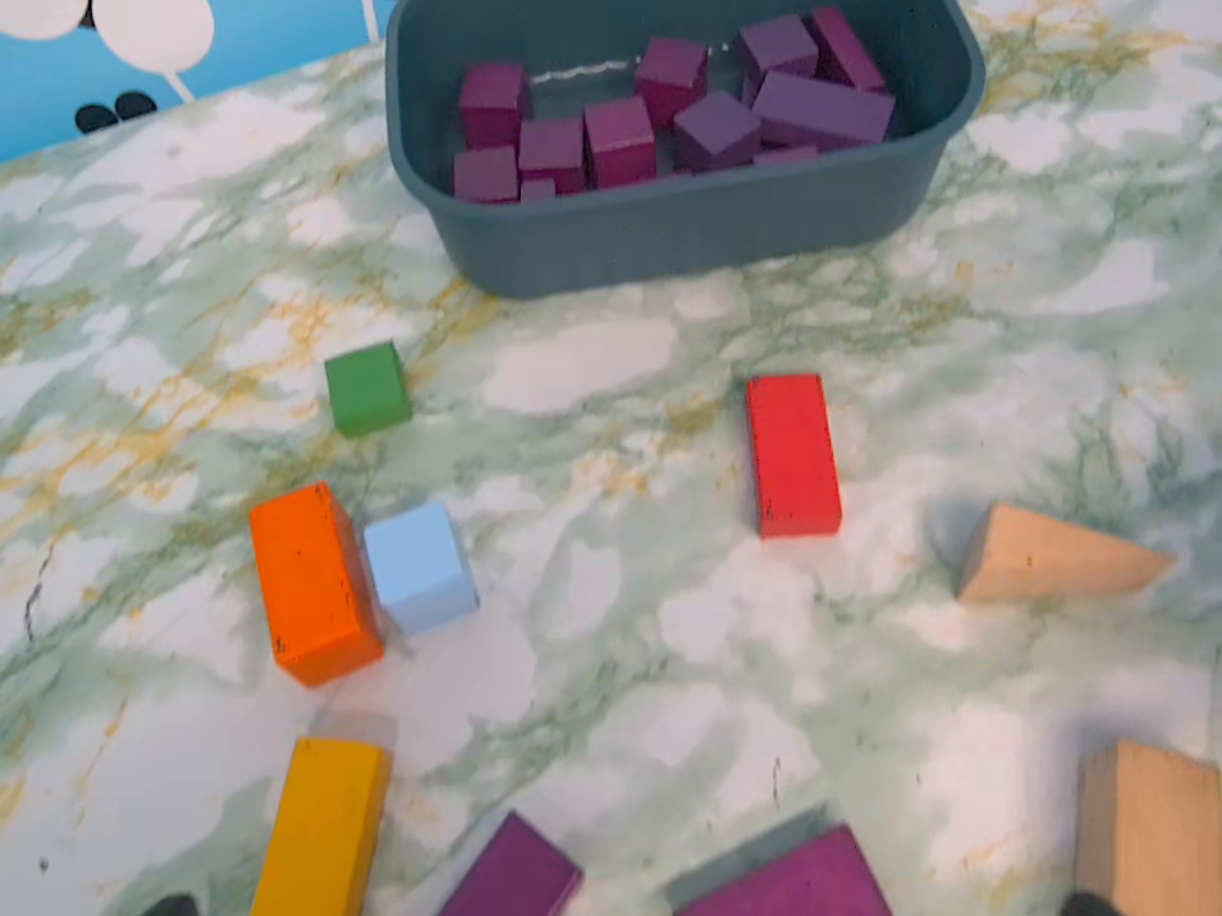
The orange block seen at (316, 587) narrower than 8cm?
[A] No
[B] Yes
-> B
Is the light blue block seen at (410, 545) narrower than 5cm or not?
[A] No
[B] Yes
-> B
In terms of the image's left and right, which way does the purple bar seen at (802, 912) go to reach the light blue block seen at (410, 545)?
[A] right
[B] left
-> B
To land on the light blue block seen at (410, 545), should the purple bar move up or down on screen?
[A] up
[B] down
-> A
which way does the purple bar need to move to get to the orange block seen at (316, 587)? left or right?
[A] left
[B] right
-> A
